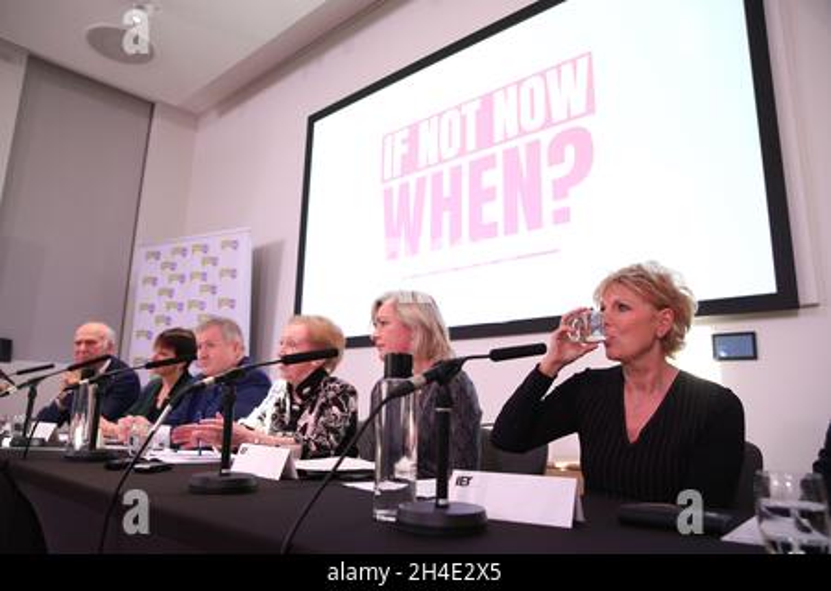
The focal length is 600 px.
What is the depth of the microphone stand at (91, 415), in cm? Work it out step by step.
Edges: (86, 379), (99, 461)
Real size parallel to the image plane ≈ 22.7 cm
Apparent size = sqrt((99 - 86)^2 + (461 - 379)^2) = 83 px
Distance = focal length * real size / apparent size = 600 * 22.7 / 83 = 164.1 cm
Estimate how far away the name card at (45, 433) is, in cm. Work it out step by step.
Edges: (31, 434), (55, 434)
Real size parallel to the image plane ≈ 8.8 cm
Apparent size = 55 - 31 = 24 px
Distance = focal length * real size / apparent size = 600 * 8.8 / 24 = 220.0 cm
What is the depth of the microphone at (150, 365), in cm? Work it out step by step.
Edges: (62, 383), (193, 356)
Real size parallel to the image plane ≈ 36.6 cm
Apparent size = sqrt((193 - 62)^2 + (383 - 356)^2) = 134 px
Distance = focal length * real size / apparent size = 600 * 36.6 / 134 = 163.9 cm
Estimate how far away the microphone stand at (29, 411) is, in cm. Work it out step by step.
Edges: (40, 376), (24, 455)
Real size parallel to the image plane ≈ 26.7 cm
Apparent size = sqrt((40 - 24)^2 + (455 - 376)^2) = 81 px
Distance = focal length * real size / apparent size = 600 * 26.7 / 81 = 197.8 cm
